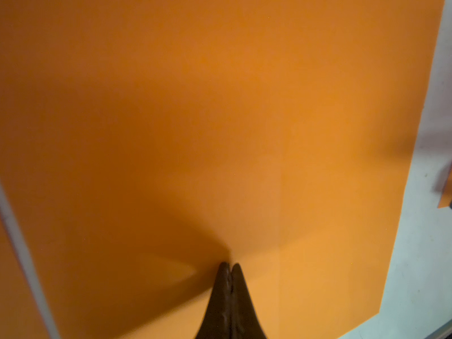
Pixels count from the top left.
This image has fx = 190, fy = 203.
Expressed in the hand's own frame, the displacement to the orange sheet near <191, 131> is 1.4 cm left, 6.7 cm up and 0.9 cm forward.
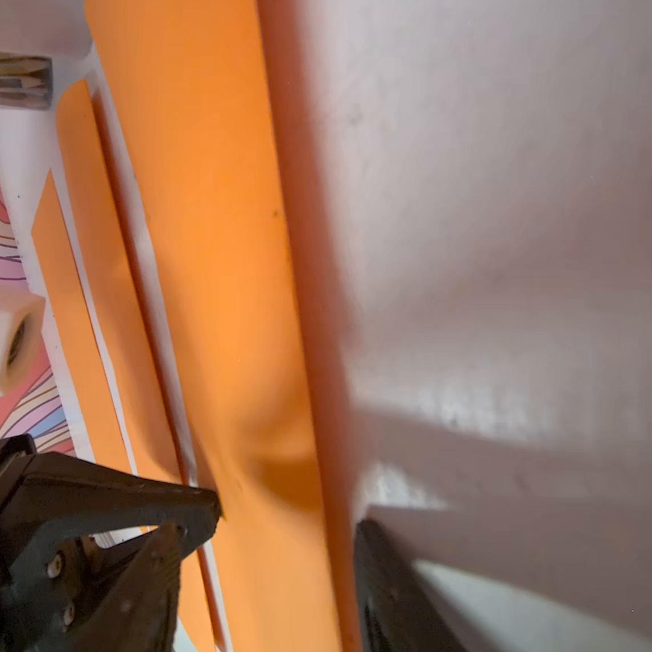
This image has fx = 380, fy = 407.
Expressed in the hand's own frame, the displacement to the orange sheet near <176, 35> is 2.4 cm left, 10.5 cm up and 4.6 cm forward.
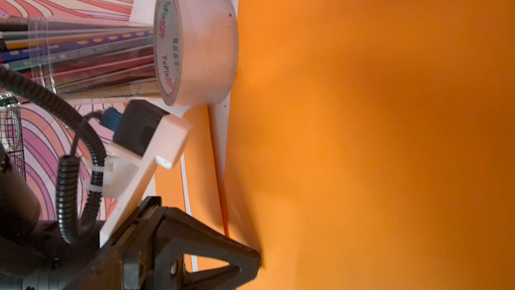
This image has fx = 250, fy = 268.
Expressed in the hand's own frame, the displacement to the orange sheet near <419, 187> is 6.8 cm right, 2.2 cm up and 1.3 cm forward.
